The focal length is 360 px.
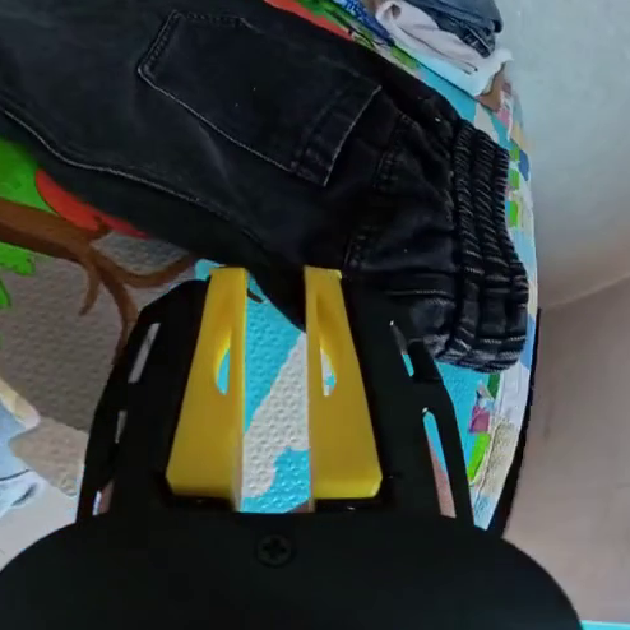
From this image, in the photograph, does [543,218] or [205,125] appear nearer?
[205,125]

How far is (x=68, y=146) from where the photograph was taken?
167mm

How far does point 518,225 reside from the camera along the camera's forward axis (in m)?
0.41

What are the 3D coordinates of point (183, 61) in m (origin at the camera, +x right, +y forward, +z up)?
(-0.096, 0.215, 0.189)

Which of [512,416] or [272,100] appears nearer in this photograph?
[272,100]

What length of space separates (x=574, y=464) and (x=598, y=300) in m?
0.59

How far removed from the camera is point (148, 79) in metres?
0.20

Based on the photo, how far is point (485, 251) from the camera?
21.6 centimetres

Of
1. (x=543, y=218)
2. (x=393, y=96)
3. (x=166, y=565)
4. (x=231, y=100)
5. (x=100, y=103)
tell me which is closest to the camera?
(x=166, y=565)

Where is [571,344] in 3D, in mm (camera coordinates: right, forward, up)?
(961, 1167, -134)

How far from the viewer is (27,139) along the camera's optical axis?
16.1 centimetres

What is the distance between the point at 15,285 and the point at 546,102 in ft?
3.44

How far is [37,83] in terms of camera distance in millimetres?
158

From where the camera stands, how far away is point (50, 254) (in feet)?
0.54

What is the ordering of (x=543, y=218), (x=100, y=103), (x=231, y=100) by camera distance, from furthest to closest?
(x=543, y=218)
(x=231, y=100)
(x=100, y=103)

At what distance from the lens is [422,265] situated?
0.20 metres

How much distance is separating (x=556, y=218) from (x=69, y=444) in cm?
126.6

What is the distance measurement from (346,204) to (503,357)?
0.14 meters

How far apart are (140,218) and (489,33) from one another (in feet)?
1.77

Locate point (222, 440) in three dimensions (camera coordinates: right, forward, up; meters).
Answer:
(-0.018, 0.068, -0.025)

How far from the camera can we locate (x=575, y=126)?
2.329 feet

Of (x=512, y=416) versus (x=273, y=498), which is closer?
(x=273, y=498)
